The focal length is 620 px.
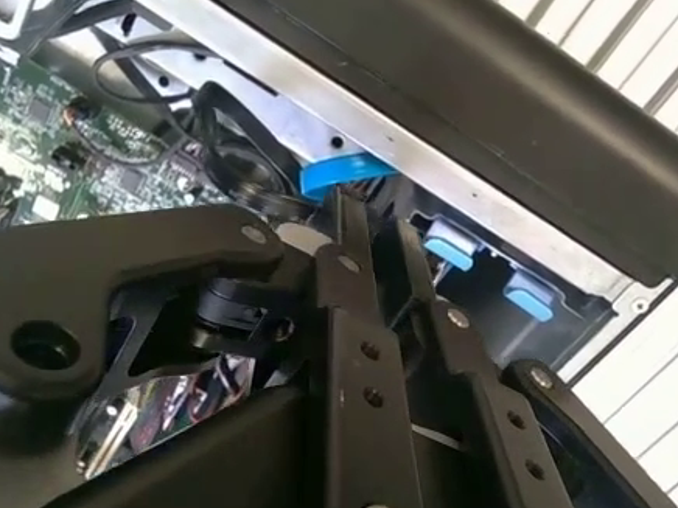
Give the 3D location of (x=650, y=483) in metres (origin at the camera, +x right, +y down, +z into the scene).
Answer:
(0.051, 0.038, 0.100)

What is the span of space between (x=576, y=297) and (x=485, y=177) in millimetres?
56

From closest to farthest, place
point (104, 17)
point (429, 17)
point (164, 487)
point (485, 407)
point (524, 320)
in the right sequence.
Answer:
point (164, 487), point (485, 407), point (429, 17), point (104, 17), point (524, 320)

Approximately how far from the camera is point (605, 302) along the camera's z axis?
18.5 cm

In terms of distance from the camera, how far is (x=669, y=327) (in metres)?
0.368

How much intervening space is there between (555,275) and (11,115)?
0.297m

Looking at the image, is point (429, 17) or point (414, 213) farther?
point (414, 213)

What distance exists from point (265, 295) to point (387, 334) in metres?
0.026

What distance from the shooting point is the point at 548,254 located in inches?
6.92

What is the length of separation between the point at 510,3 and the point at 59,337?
0.286 meters

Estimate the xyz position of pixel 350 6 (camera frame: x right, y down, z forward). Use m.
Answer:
(0.003, -0.061, 0.152)

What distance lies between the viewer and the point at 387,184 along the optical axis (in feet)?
0.628

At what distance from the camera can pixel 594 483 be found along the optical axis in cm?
10.1

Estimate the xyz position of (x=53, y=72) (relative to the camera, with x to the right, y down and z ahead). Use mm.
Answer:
(-151, -97, 327)

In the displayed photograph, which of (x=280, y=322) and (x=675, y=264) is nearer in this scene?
(x=280, y=322)

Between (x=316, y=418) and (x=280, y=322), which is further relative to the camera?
(x=280, y=322)

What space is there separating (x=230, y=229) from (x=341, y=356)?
0.123 ft

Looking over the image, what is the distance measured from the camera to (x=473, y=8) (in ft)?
0.506

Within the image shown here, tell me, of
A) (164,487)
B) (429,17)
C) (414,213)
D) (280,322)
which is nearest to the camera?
(164,487)

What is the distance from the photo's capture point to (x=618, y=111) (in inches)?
6.37

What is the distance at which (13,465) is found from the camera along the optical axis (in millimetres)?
67

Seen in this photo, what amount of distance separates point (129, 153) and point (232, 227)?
0.246 m

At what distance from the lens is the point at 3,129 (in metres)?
0.339
